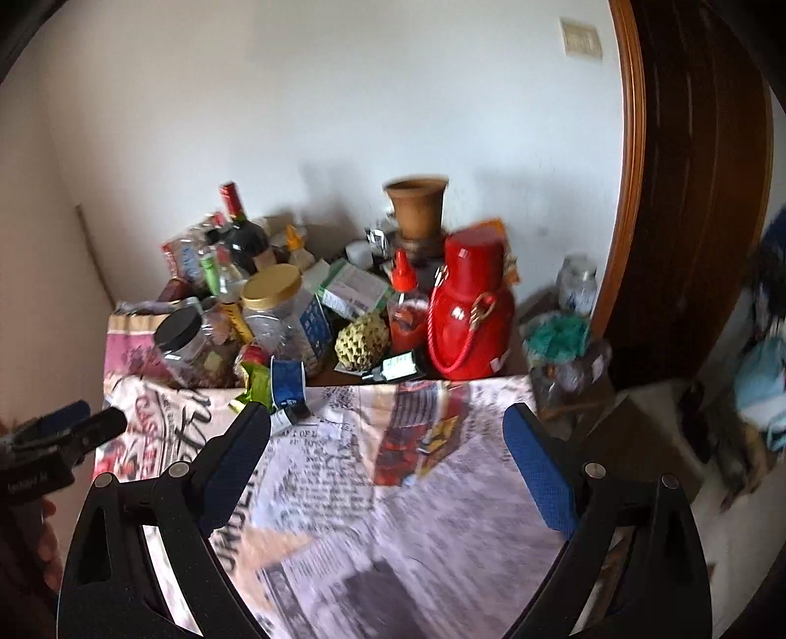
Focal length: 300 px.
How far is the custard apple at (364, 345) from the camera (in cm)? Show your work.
Physical size: about 6.9 cm
Edges: (350, 324), (376, 363)
Apparent size = sqrt((376 - 350)^2 + (363 - 324)^2) = 47 px
Depth = focal length * physical size / apparent size = 300 * 6.9 / 47 = 44.0 cm
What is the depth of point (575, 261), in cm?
61.6
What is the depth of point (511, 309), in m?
0.33
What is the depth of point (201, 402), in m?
0.43
